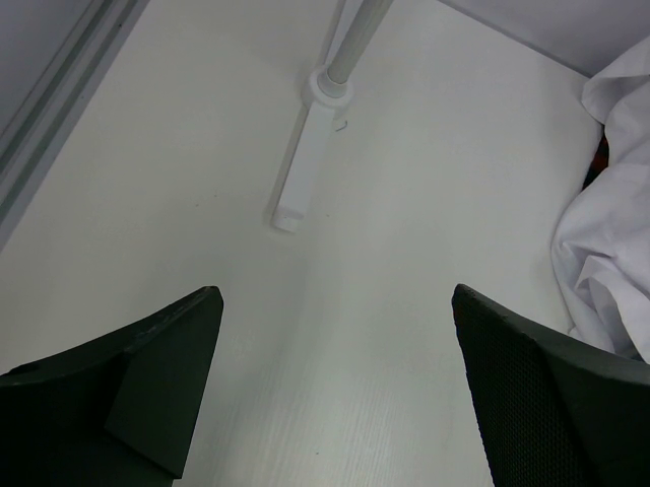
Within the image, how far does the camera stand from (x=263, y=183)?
1.409 feet

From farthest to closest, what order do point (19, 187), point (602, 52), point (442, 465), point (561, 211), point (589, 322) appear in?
point (602, 52)
point (561, 211)
point (589, 322)
point (442, 465)
point (19, 187)

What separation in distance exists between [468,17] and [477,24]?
1.8 cm

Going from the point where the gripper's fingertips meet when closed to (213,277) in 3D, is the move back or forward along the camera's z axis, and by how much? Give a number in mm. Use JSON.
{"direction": "forward", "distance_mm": 237}

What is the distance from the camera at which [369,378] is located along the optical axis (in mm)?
403

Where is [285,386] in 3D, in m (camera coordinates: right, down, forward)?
(-0.042, 0.135, 0.377)

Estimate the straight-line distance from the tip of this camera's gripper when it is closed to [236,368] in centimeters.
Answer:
25.6

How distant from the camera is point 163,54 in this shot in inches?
17.25

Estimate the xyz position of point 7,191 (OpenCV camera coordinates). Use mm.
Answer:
(-297, -49, 361)

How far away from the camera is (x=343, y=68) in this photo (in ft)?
1.382

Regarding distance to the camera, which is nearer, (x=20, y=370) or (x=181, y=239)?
(x=20, y=370)

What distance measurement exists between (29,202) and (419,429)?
0.434 metres

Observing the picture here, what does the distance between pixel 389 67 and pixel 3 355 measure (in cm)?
52.1

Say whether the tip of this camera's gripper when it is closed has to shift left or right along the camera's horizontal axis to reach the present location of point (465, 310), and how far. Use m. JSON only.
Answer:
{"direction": "right", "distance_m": 0.045}

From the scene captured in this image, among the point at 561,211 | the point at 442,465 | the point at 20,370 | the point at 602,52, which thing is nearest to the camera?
the point at 20,370

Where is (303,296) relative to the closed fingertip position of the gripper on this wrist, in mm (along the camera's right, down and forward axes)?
(-29, 35, 257)

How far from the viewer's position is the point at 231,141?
0.432m

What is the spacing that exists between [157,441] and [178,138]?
0.374 metres

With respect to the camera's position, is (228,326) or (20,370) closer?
(20,370)

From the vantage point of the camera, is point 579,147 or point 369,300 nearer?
point 369,300

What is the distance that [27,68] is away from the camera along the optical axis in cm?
39.9

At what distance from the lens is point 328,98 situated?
1.489 feet

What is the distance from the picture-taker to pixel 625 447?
0.061m

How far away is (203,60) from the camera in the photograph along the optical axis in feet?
1.477

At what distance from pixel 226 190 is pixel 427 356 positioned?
278mm

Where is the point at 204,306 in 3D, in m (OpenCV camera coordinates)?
(-0.042, 0.021, 0.132)

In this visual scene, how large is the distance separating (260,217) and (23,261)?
0.699 feet
